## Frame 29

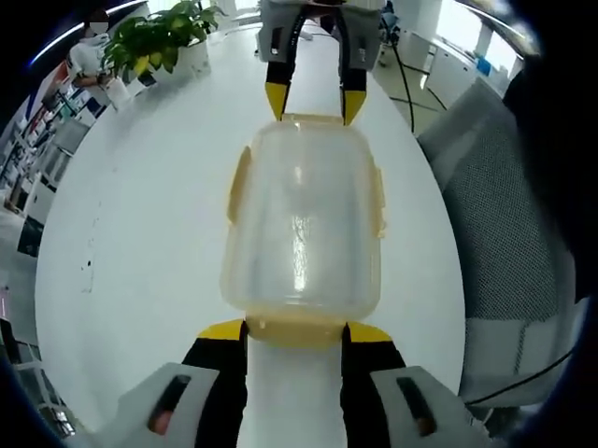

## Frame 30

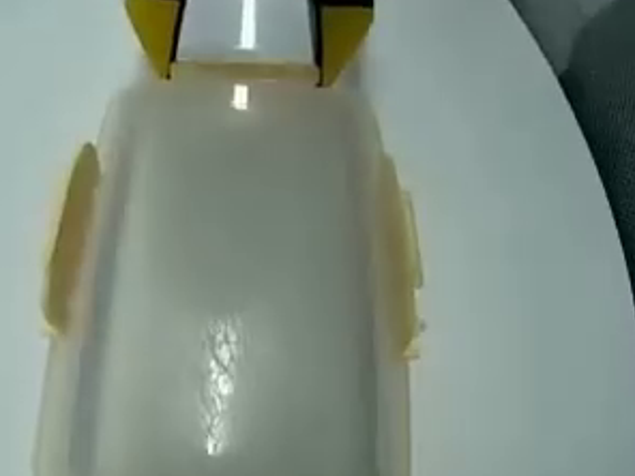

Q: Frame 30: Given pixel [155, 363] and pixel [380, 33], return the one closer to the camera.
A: pixel [155, 363]
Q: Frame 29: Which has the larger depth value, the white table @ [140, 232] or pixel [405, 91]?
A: pixel [405, 91]
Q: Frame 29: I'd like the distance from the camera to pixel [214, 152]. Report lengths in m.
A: 0.267
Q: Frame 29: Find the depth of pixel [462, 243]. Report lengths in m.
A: 0.217
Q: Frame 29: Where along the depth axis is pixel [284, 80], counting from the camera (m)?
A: 0.137
